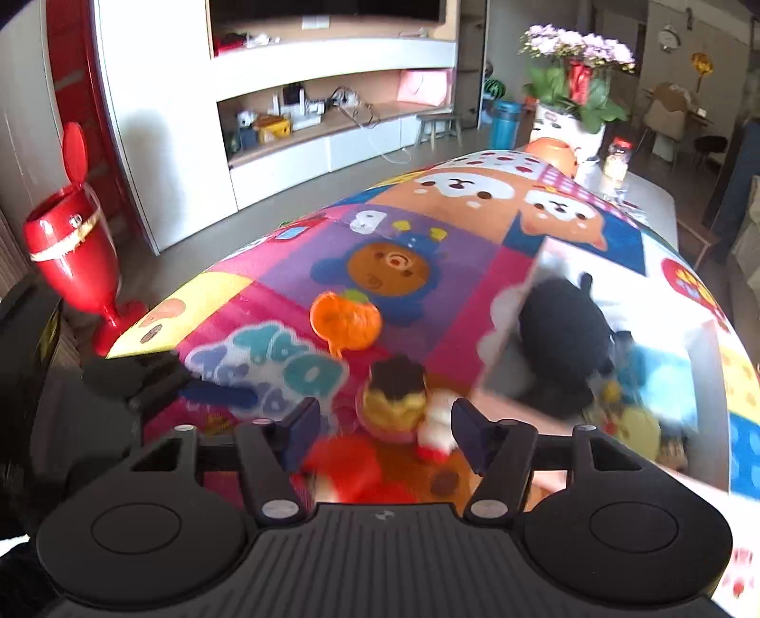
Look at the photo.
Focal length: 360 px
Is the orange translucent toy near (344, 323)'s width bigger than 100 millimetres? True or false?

false

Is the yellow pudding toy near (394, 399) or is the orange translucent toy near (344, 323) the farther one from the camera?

The farther one is the orange translucent toy.

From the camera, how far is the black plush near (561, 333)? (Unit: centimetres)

Around 23.5 centimetres.

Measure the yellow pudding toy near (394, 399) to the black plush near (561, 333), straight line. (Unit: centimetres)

approx 13.0 centimetres

